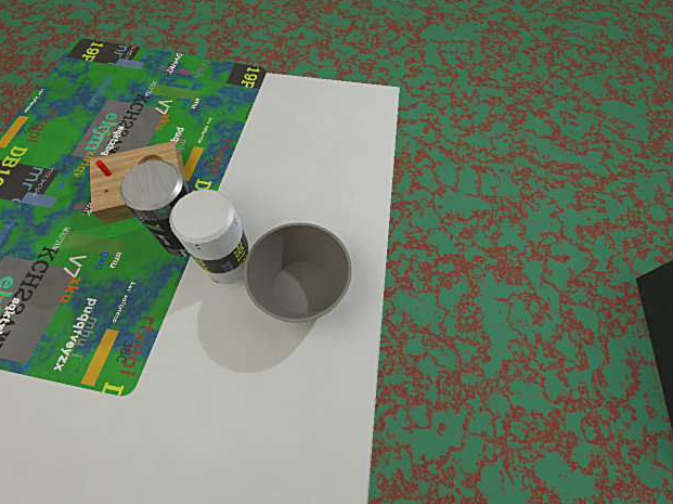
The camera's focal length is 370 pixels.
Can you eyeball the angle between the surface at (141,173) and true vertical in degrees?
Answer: 90
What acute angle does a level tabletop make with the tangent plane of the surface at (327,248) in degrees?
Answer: 68
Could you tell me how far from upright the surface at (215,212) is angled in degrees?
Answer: 90
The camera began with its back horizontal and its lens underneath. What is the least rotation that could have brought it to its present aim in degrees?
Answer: 26
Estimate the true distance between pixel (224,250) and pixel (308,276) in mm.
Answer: 120
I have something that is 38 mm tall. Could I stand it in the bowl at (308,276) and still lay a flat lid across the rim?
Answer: yes
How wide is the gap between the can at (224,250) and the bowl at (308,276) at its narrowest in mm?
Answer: 9
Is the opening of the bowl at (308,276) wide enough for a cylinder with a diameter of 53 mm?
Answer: yes
